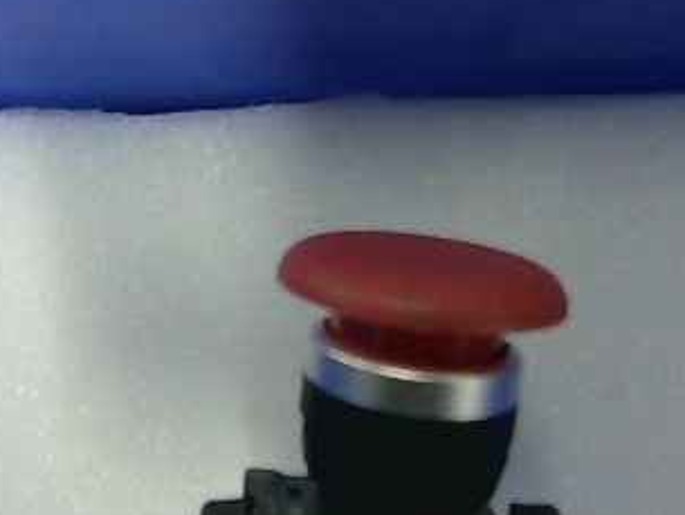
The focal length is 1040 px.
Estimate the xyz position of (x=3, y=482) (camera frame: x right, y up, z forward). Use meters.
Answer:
(-0.063, -0.042, 0.196)

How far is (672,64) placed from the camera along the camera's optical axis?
0.182m

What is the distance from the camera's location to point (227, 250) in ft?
0.624

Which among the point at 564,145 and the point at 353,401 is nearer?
the point at 353,401

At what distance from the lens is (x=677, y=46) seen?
6.96 inches

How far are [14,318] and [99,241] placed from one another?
0.84 inches

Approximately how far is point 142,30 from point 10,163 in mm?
40

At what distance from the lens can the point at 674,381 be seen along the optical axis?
19.2cm

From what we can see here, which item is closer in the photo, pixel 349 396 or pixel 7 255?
pixel 349 396

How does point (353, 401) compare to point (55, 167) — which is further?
point (55, 167)

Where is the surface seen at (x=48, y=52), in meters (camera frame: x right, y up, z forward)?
(-0.050, 0.034, 0.172)

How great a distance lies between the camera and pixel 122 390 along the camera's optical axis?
193 mm

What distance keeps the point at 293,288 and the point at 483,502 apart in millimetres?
37

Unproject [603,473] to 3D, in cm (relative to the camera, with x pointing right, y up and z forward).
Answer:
(4.8, -3.9, 19.5)

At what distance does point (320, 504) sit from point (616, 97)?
0.311 ft

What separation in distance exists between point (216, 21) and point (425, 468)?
0.258 ft

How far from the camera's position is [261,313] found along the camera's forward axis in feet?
0.629

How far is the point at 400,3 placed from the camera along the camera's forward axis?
0.530ft

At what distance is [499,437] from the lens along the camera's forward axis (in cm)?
13.4

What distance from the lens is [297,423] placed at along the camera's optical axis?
0.638 feet

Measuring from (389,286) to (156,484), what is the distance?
0.278 ft
